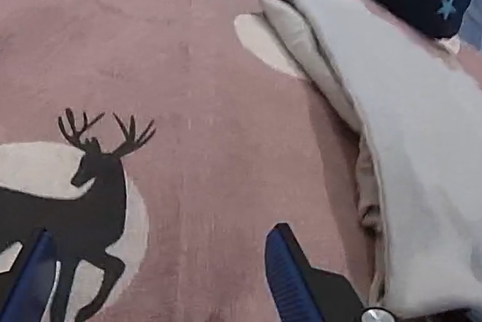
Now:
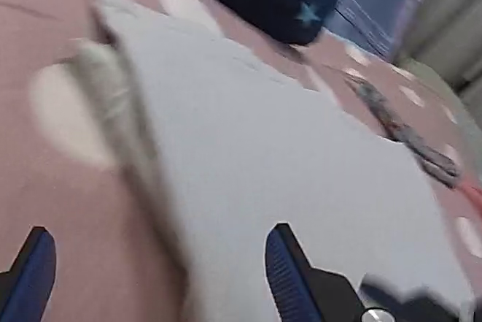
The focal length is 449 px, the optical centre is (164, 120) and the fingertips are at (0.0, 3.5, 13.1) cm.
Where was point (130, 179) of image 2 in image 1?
[314, 87]
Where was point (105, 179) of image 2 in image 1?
[294, 83]
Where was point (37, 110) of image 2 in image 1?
[240, 37]
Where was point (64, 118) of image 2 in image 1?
[260, 45]
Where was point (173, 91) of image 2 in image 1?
[343, 41]
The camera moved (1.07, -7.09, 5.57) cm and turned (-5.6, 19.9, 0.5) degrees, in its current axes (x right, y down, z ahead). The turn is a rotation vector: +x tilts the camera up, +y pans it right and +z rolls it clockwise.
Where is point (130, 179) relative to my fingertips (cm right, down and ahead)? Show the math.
Match in image 1: (314, 87)
Lens distortion: small
Without the rotation = (314, 87) rotated by (5.6, -19.9, -0.5) degrees = (153, 44)
Disparity in y = 44 − 179 = -135 px
Pixels from centre = 44 − 120 = -76 px
Depth = (focal length × move down − pixels from centre × move ahead) / disparity = (449 × (-7.09) − (-76) × 5.57) / (-135) = (-3183.41 − (-423.32)) / (-135) = -2760.09 / (-135) = 20.4 cm
Right of the camera = (x − centre x) × depth / focal length = (130 − 164) × 20.4 / 449 = -1.5 cm
Down from the camera = (y − centre y) × depth / focal length = (179 − 120) × 20.4 / 449 = 2.7 cm
From the fingertips = (right, down, depth) − fingertips = (-1.5, 2.7, 20.4) − (0.0, 3.5, 13.1) = (-1.5, -0.8, 7.3) cm
Would closing now pinch that exact spot? no
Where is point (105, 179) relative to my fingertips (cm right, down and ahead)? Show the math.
Match in image 1: (294, 83)
Lens distortion: small
Without the rotation = (294, 83) rotated by (5.6, -19.9, -0.5) degrees = (135, 40)
Disparity in y = 40 − 179 = -139 px
Pixels from centre = 40 − 120 = -80 px
Depth = (focal length × move down − pixels from centre × move ahead) / disparity = (449 × (-7.09) − (-80) × 5.57) / (-139) = (-3183.41 − (-445.6)) / (-139) = -2737.81 / (-139) = 19.7 cm
Right of the camera = (x − centre x) × depth / focal length = (105 − 164) × 19.7 / 449 = -2.6 cm
Down from the camera = (y − centre y) × depth / focal length = (179 − 120) × 19.7 / 449 = 2.6 cm
From the fingertips = (right, down, depth) − fingertips = (-2.6, 2.6, 19.7) − (0.0, 3.5, 13.1) = (-2.6, -0.9, 6.6) cm
Would closing now pinch that exact spot? no
